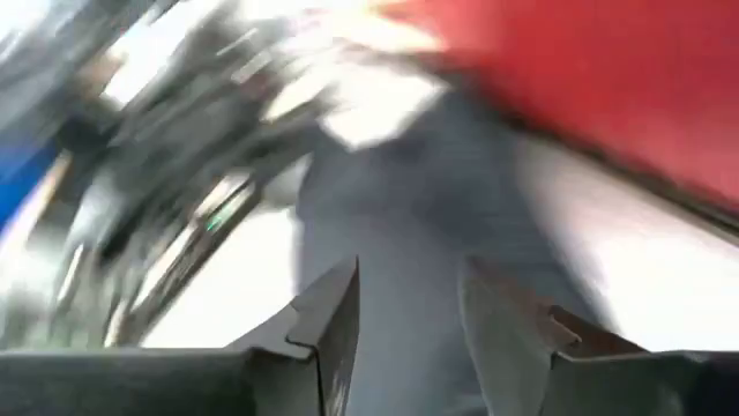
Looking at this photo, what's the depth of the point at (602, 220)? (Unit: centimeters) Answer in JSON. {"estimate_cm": 23.9}
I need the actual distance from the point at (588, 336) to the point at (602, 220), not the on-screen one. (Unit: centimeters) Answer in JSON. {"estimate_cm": 21.0}
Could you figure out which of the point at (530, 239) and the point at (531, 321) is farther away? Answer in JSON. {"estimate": "point at (530, 239)"}
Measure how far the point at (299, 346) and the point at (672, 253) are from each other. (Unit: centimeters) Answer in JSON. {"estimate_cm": 23.2}
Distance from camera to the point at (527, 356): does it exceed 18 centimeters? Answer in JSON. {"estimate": false}
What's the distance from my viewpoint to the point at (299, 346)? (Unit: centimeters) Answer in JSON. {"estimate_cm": 6.1}
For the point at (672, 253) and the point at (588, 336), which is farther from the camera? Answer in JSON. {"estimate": "point at (672, 253)"}
